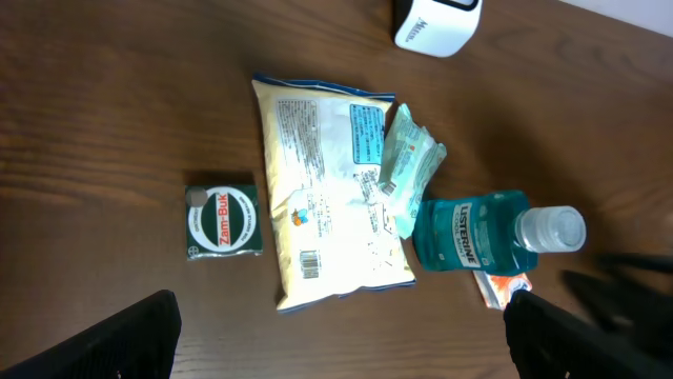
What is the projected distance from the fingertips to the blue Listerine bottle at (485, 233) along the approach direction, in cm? 17
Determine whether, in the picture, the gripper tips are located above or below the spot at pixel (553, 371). above
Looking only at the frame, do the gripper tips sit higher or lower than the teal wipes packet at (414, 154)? lower
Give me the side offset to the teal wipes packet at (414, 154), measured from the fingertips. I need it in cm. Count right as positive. 8
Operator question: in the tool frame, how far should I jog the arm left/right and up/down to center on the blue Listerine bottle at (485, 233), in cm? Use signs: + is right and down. [12, 9]
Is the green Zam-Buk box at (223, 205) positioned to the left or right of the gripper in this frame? left
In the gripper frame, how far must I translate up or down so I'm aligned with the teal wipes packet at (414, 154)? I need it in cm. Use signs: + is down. 5
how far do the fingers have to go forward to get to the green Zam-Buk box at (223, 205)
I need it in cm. 19
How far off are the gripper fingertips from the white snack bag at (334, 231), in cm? 21
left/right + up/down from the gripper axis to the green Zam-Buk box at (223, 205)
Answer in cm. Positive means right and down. [-10, 7]
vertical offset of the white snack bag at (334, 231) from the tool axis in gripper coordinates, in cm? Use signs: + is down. 10
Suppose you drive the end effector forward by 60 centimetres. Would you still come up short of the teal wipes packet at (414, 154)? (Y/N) N
